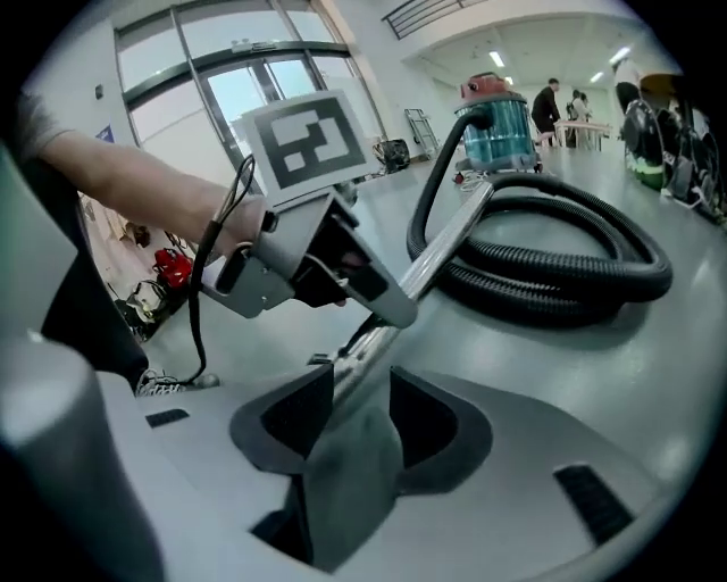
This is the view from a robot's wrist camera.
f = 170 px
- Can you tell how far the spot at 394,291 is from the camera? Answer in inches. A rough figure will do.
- Close to 5 inches.
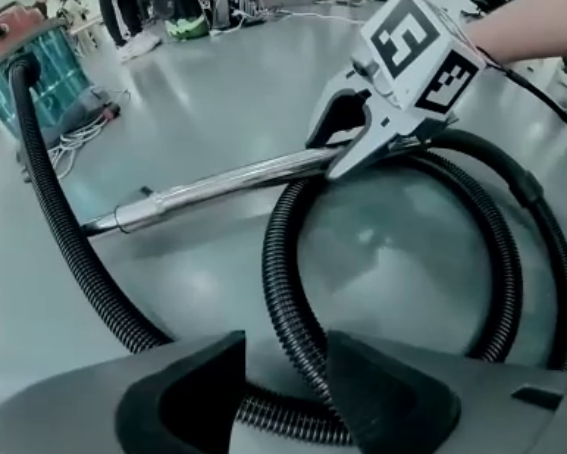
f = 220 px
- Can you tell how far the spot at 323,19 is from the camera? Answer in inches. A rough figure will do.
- Close to 43 inches.
